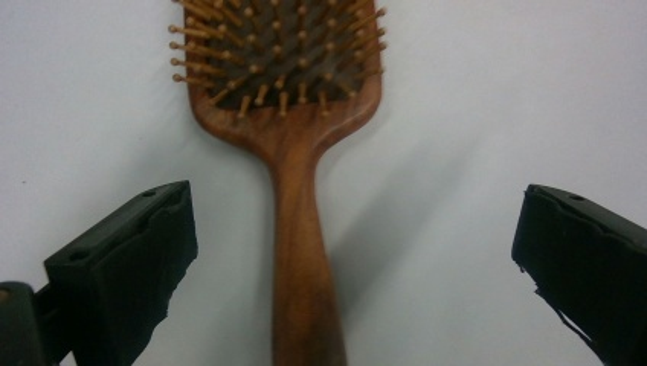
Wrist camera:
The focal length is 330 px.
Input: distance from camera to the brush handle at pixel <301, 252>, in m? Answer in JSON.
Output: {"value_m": 0.132}
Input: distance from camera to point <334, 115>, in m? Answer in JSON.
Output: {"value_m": 0.137}
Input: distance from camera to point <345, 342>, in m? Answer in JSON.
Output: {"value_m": 0.148}
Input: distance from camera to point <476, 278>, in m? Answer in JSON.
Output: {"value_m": 0.152}
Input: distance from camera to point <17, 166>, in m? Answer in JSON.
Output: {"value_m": 0.150}
